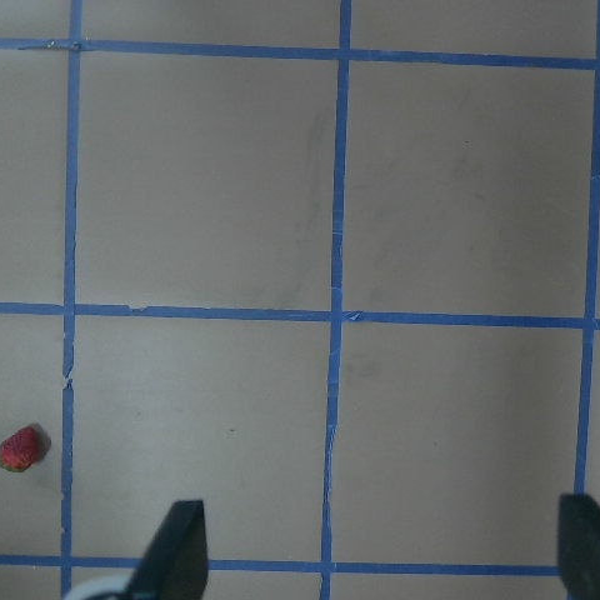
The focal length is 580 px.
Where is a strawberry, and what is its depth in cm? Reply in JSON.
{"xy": [23, 449], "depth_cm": 50.7}
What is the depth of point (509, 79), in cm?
52.7
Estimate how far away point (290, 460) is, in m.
0.534
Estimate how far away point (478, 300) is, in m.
0.533
